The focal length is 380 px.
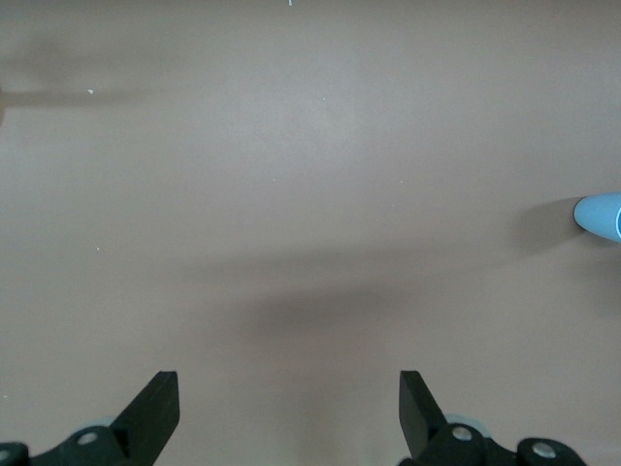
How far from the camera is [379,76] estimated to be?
56.6 cm

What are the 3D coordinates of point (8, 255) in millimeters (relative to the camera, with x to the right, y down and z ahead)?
(-503, 31, 614)

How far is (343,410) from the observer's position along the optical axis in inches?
26.61

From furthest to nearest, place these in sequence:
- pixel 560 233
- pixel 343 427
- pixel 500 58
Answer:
pixel 343 427, pixel 560 233, pixel 500 58

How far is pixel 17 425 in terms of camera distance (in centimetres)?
67.7

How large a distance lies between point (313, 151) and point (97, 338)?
19.23 inches

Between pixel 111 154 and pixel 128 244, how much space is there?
0.144 meters

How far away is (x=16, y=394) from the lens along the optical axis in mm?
665

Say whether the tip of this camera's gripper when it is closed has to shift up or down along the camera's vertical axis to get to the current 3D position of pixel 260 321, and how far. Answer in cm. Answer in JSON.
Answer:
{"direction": "down", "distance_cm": 8.2}

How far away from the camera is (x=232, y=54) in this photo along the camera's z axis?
0.556 m

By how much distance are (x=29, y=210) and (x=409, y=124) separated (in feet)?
2.037

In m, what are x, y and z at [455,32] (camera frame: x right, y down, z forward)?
(0.210, -0.303, 0.552)

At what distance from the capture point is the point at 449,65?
56.2 centimetres

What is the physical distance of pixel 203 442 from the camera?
68.9cm

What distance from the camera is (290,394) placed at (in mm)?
669

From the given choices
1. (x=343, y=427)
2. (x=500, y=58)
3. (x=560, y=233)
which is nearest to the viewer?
(x=500, y=58)

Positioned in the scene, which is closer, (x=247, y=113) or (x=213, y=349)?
(x=247, y=113)

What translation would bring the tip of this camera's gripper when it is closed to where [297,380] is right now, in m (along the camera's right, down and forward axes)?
(-0.018, 0.190, 0.500)

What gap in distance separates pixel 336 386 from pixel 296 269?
227 mm

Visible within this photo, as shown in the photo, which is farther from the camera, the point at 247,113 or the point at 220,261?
the point at 220,261

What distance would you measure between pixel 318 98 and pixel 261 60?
101 mm

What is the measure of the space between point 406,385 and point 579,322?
67.0 centimetres

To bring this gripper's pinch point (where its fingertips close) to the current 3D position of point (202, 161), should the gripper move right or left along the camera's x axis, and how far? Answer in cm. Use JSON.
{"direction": "left", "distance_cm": 16.5}

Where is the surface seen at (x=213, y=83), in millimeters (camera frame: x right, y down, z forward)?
(-151, -232, 567)

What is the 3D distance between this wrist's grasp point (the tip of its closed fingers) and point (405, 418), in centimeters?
5.0

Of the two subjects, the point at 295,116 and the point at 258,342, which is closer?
the point at 295,116

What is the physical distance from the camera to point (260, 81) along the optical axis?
1.859 ft
